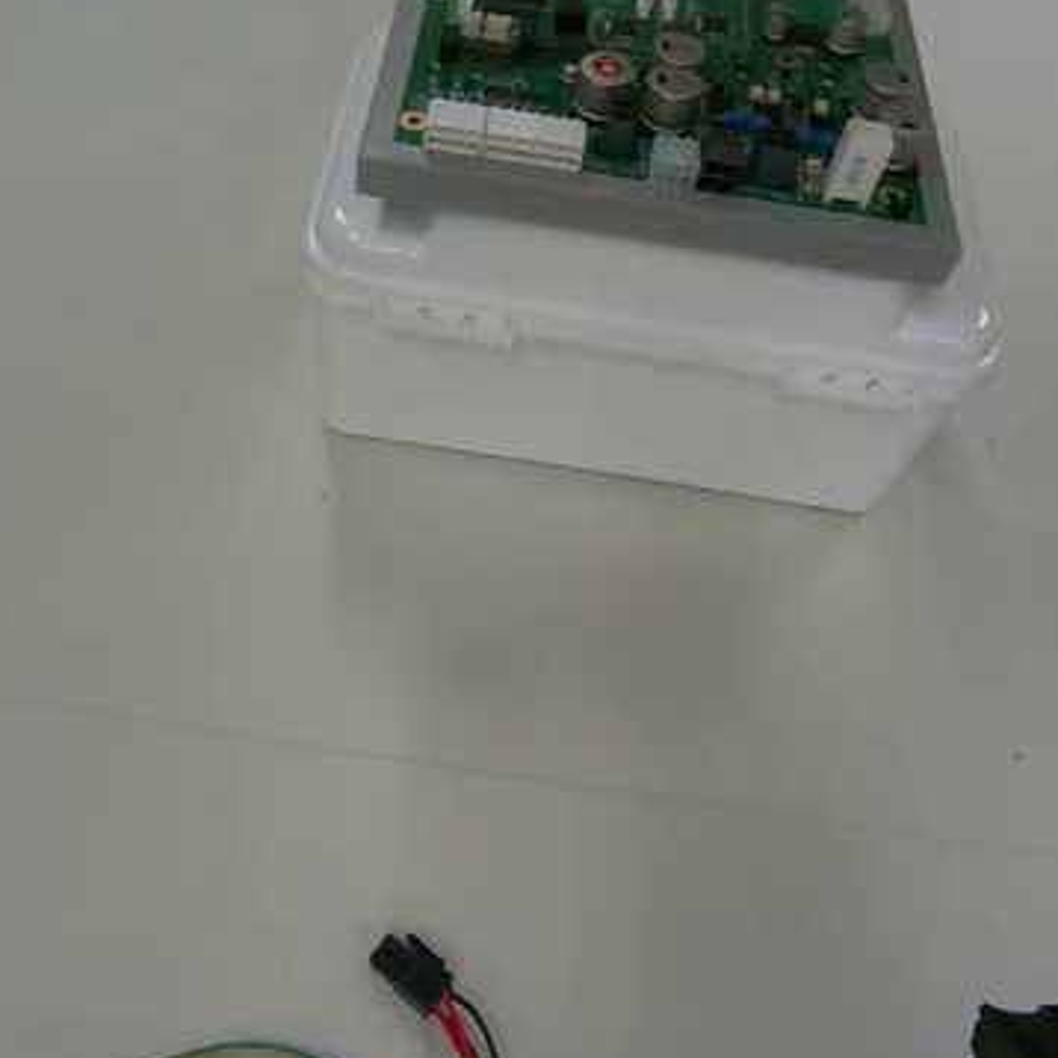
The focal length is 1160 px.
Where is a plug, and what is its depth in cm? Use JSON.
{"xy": [403, 967], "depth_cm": 35.7}
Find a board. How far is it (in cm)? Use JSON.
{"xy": [657, 87], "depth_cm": 37.8}
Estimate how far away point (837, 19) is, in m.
0.422
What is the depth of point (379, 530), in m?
0.461
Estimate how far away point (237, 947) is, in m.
0.363
